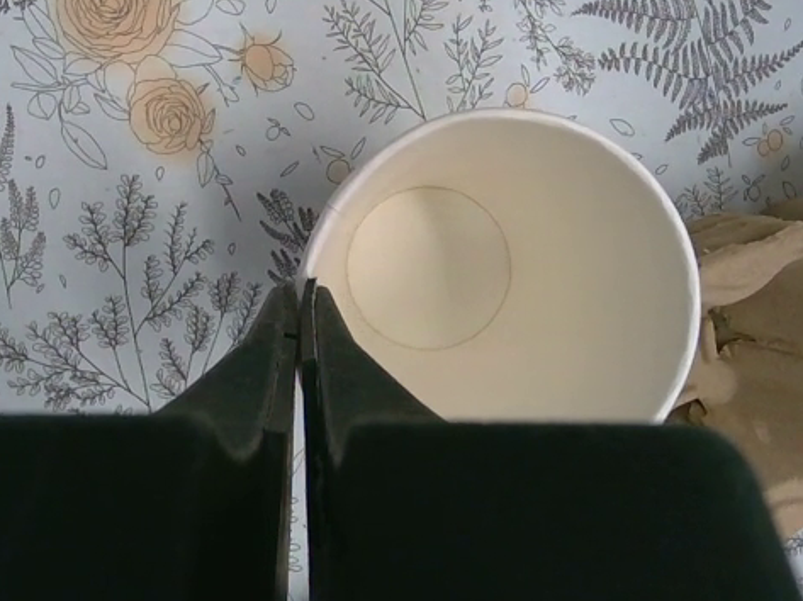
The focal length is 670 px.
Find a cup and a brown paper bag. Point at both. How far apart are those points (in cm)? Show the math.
Cup: pixel (501, 258), depth ≈ 20.0 cm
Brown paper bag: pixel (769, 379), depth ≈ 24.7 cm
Difference in the image plane ≈ 12.5 cm
Depth difference = 24.7 − 20.0 = 4.7 cm
Total distance = √(difference in the image plane² + depth difference²) = √(12.5² + 4.7²) = 13.4 cm
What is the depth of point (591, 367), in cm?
16.2
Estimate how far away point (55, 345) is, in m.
0.237
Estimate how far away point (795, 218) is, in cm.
28.2
